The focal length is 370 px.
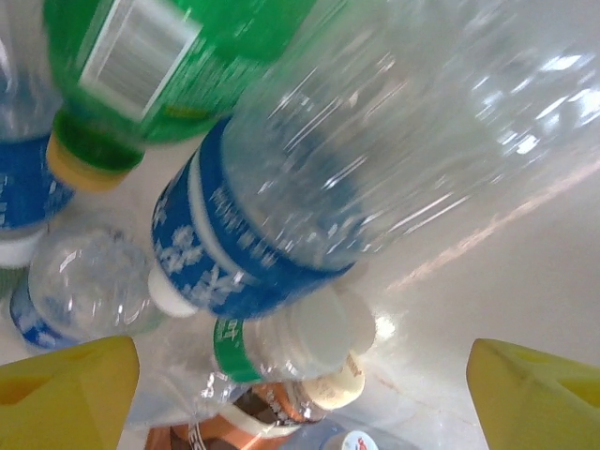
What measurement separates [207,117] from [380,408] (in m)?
0.191

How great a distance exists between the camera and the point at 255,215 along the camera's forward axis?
93 mm

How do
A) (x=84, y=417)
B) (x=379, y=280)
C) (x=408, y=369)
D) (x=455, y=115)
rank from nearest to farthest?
1. (x=84, y=417)
2. (x=455, y=115)
3. (x=379, y=280)
4. (x=408, y=369)

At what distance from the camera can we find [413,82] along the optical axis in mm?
121

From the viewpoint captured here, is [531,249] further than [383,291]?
No

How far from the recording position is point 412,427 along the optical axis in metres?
0.214

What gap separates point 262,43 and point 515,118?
83 mm

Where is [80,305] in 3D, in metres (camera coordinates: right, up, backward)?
(-0.101, -0.037, -0.169)

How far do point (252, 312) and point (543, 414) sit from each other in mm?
81

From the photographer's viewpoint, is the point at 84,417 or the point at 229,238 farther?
the point at 229,238

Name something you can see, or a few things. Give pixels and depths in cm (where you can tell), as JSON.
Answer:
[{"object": "blue-labelled clear bottle", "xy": [309, 169]}, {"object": "green yellow-capped bottle", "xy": [178, 56], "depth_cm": 8.4}]

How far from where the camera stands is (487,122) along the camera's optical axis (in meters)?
0.120

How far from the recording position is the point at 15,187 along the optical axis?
151 mm

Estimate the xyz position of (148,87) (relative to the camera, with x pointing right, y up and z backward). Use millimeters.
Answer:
(-37, 34, -91)

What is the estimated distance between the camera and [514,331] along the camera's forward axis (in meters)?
0.157

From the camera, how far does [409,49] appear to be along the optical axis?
0.117 m

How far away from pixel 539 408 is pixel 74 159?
0.153 meters

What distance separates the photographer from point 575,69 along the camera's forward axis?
0.344 feet
